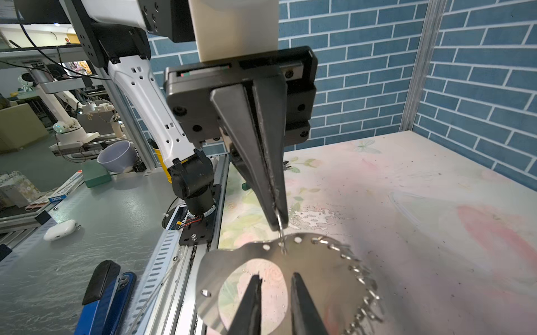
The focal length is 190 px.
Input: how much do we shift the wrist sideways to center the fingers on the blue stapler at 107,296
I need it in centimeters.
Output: Left 26.1 centimeters
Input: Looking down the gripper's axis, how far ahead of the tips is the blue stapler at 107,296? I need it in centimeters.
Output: 12.0 centimeters
